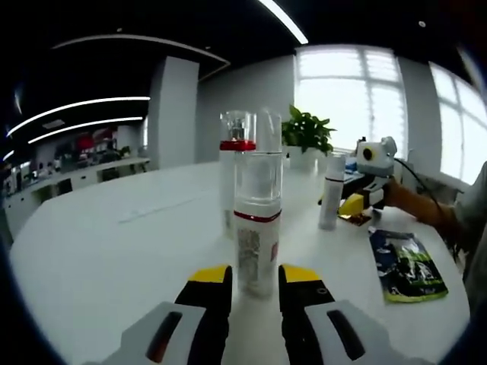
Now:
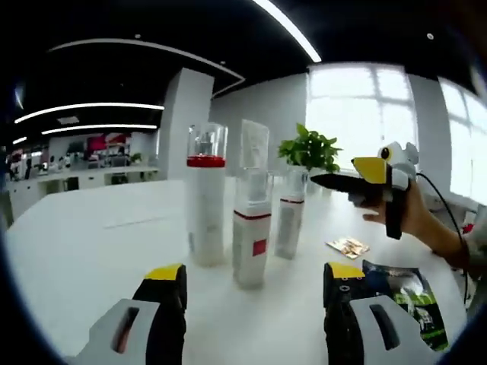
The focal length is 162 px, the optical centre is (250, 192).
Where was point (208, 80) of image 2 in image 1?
[193, 67]
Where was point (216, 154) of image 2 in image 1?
[248, 138]
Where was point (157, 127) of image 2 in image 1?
[143, 118]
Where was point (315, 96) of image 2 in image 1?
[303, 78]
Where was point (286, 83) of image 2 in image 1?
[273, 65]
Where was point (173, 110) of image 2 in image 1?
[160, 99]
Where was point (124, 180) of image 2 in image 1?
[115, 175]
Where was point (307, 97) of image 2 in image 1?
[295, 79]
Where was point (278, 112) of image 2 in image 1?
[266, 94]
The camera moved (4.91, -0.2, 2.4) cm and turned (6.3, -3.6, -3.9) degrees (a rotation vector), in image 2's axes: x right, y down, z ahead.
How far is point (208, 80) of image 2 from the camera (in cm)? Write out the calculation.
Match in image 1: (193, 67)
Lens distortion: too large to triangulate
Estimated depth ≈ 248.5 cm
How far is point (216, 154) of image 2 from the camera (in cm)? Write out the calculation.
Match in image 1: (248, 138)
Lens distortion: small
Without the rotation = (248, 138) rotated by (-6.3, 3.6, 3.9) degrees = (261, 157)
Parallax in x = 261 - 216 = 45 px
Pixels from centre = 261 - 250 = 11 px
Depth = (focal length * move right - pixels from centre * move ahead) / parallax = (162 * 4.91 - 11 * 2.4) / 45 = (795.42 - 26.4) / 45 = 769.02 / 45 = 17.1 cm
